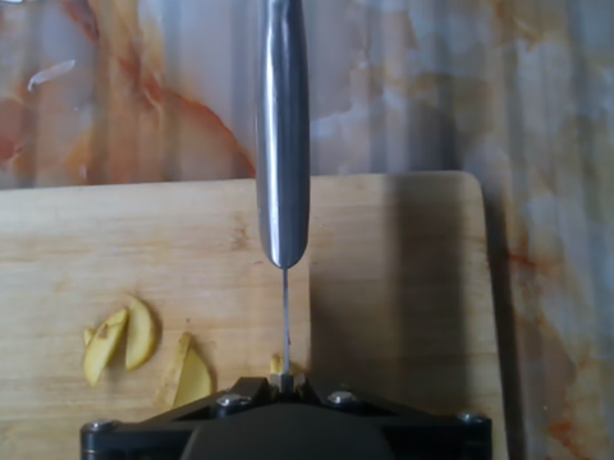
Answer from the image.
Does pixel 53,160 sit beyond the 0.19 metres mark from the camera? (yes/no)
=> yes
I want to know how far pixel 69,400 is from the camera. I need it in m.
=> roughly 0.292 metres
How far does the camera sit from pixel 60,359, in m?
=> roughly 0.294 metres
